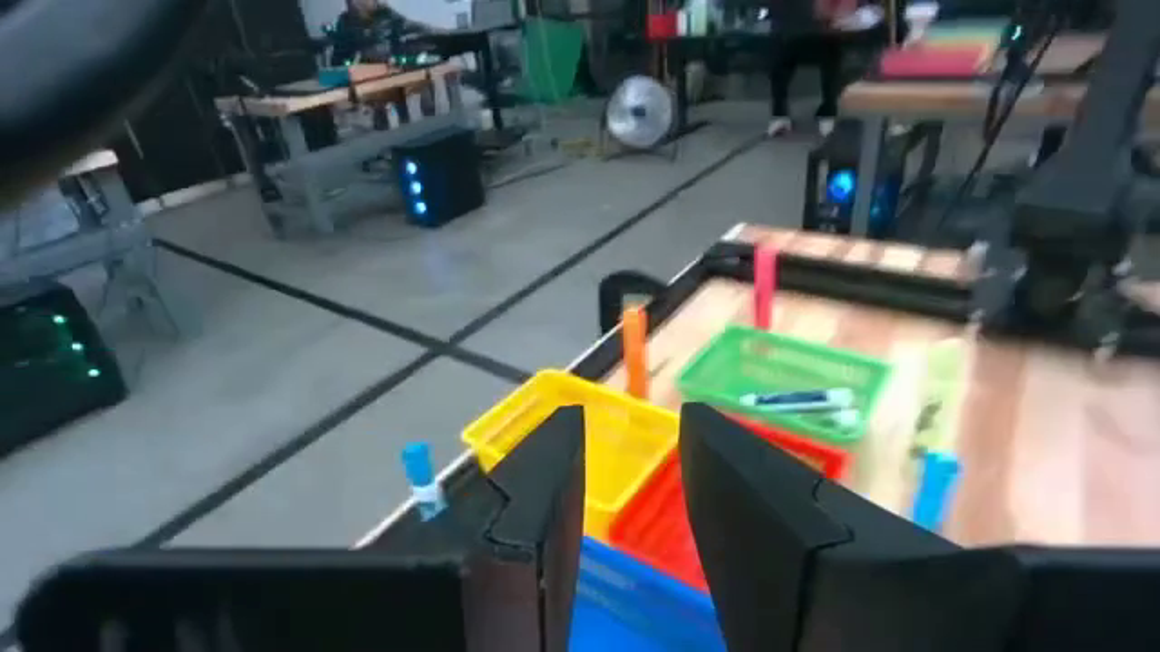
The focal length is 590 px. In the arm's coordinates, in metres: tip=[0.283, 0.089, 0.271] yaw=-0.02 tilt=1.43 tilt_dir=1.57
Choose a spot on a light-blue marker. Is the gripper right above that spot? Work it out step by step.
Light-blue marker: pixel (939, 464)
Spot straight below the gripper: below the image
Offset right in the image ≈ 0.161 m
Offset up in the image ≈ 0.156 m
Image right, in the arm's axes = (cos(yaw), sin(yaw)) = (cos(-0.02), sin(-0.02)) = (1.000, -0.020)
Image up, in the arm's axes = (-sin(yaw), cos(yaw)) = (0.020, 1.000)
Move = offset right * image right + offset up * image up = 0.161 * (1.000, -0.020) + 0.156 * (0.020, 1.000) = (0.164, 0.153) m
Target = tip + move = (0.283, 0.089) + (0.164, 0.153) = (0.447, 0.242) m
Distance to move = sqrt(0.164^2 + 0.153^2) = 0.224 m
Lined up (within 0.02 m)? 0.224 >= 0.02, so no
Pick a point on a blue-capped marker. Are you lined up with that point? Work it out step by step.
Blue-capped marker: pixel (417, 451)
Spot straight below the gripper: below the image
Offset right in the image ≈ -0.138 m
Offset up in the image ≈ 0.202 m
Image right, in the arm's axes = (cos(yaw), sin(yaw)) = (cos(-0.02), sin(-0.02)) = (1.000, -0.020)
Image up, in the arm's axes = (-sin(yaw), cos(yaw)) = (0.020, 1.000)
Move = offset right * image right + offset up * image up = -0.138 * (1.000, -0.020) + 0.202 * (0.020, 1.000) = (-0.134, 0.205) m
Target = tip + move = (0.283, 0.089) + (-0.134, 0.205) = (0.149, 0.294) m
Distance to move = sqrt((-0.134)^2 + 0.205^2) = 0.245 m
Lined up (within 0.02 m)? 0.245 >= 0.02, so no
